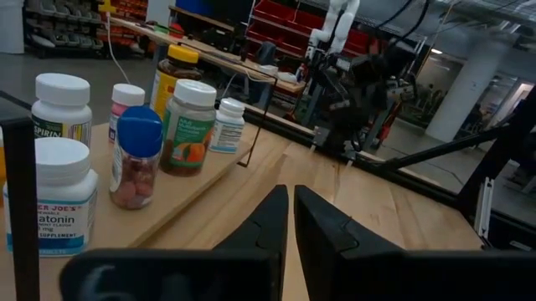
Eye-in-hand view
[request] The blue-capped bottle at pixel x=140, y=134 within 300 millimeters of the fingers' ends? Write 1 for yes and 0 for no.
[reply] 1
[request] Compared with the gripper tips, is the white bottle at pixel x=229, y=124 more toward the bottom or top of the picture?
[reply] top
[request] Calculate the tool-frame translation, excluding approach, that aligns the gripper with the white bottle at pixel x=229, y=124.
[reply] 76 millimeters to the left, then 50 millimeters down
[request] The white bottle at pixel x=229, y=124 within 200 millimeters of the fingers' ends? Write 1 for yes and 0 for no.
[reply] 0
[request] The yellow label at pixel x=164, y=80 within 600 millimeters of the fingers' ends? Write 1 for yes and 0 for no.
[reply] 1
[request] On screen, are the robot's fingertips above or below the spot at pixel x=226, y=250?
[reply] above
